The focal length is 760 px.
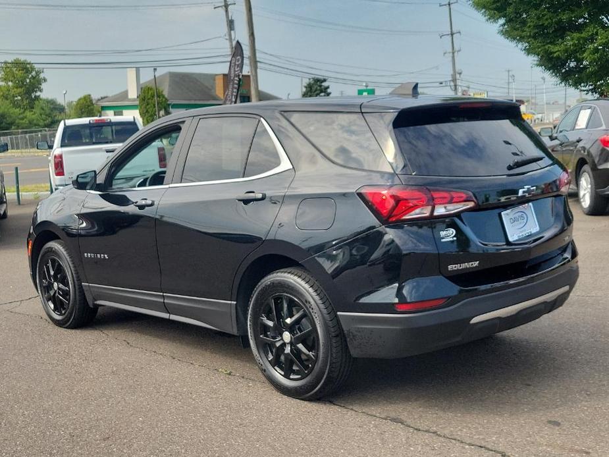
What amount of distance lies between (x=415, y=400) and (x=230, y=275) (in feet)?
4.40

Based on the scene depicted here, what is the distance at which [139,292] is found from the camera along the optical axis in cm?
549

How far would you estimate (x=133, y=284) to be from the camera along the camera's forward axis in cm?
552

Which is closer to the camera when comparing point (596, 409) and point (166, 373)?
point (596, 409)

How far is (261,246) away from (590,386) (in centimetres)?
209

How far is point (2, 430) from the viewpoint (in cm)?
412

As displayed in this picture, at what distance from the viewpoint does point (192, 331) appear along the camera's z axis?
6.11m

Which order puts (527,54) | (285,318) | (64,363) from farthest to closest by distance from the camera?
1. (527,54)
2. (64,363)
3. (285,318)

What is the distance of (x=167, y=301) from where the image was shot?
5.24 metres

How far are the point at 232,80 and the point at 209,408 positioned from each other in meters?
20.6

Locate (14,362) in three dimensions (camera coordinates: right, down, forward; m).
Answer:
(-2.06, 0.95, 5.36)

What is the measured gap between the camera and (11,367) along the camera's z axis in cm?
524

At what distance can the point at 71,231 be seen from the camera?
6047mm

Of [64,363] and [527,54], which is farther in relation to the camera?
[527,54]

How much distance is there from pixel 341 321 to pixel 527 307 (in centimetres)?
106

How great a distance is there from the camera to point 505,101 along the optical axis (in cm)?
471

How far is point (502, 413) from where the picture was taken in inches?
160

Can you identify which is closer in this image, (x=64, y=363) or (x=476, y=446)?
(x=476, y=446)

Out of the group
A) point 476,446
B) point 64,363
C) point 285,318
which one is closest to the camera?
point 476,446

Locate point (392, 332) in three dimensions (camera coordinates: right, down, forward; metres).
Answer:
(0.46, 0.54, 3.92)

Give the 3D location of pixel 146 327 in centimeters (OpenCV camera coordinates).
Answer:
(-131, 82, 630)

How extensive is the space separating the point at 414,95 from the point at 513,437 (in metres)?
2.12

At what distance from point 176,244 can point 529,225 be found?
2.27 m
